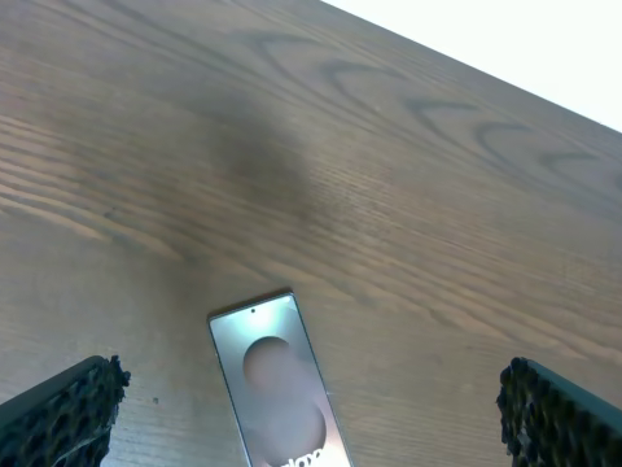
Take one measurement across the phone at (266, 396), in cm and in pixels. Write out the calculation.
Physical size ≈ 7.4 cm
Edge pixels: (233, 407), (321, 378)
Size in pixels = √((321 - 233)² + (407 - 378)²) = 93 px
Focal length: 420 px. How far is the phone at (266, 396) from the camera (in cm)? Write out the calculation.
Distance = focal length × physical size / size in pixels = 420 × 7.4 / 93 = 33.4 cm
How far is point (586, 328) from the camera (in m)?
0.480
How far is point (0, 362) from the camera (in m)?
0.290
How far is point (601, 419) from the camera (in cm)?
6.9
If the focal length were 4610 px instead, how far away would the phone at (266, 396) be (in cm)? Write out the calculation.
Distance = focal length × physical size / size in pixels = 4610 × 7.4 / 93 = 366.8 cm
